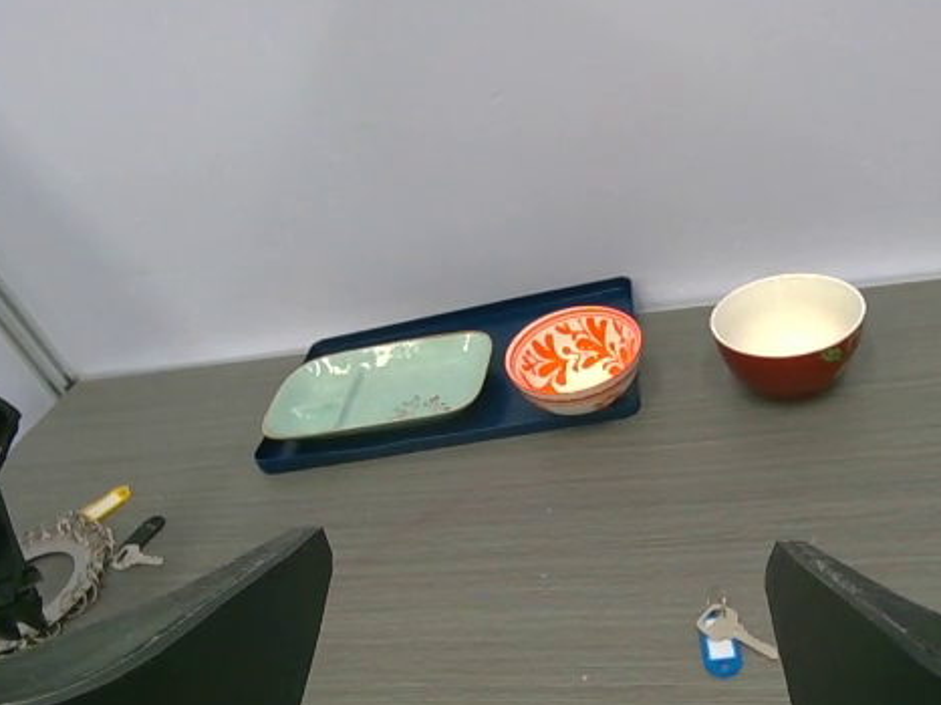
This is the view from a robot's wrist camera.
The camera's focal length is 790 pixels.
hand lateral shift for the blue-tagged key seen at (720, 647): 3.9 in right
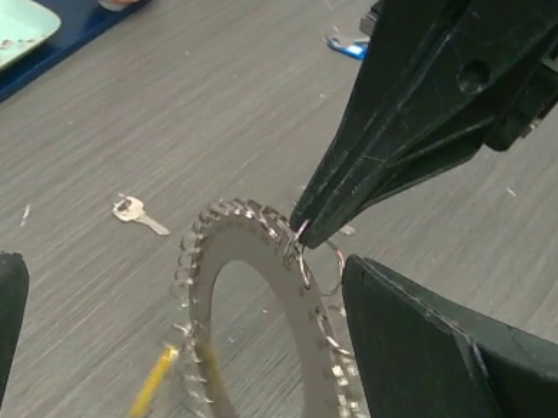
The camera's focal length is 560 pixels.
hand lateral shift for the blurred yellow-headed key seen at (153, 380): 1.0 in left
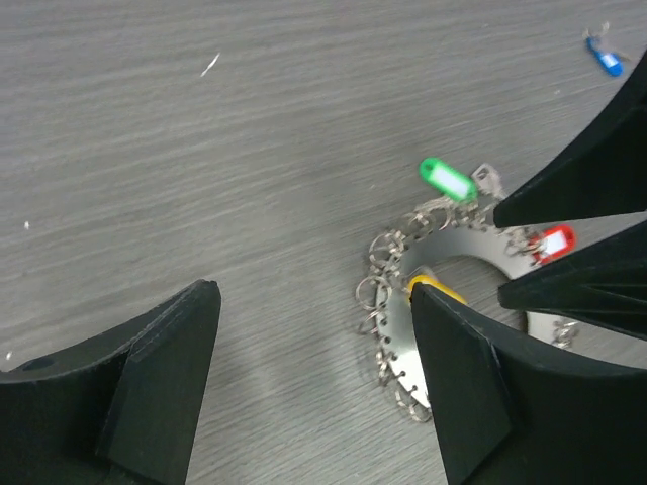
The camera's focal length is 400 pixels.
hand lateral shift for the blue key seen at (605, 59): 11.1 in right
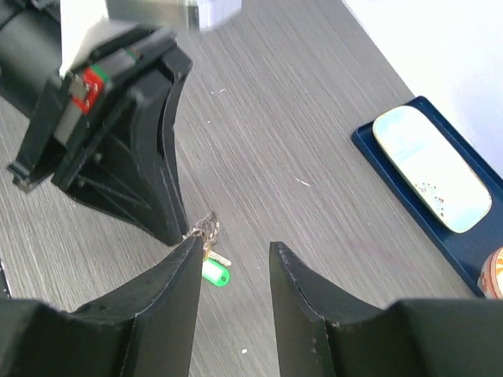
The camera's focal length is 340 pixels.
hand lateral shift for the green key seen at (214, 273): 1.1 in left
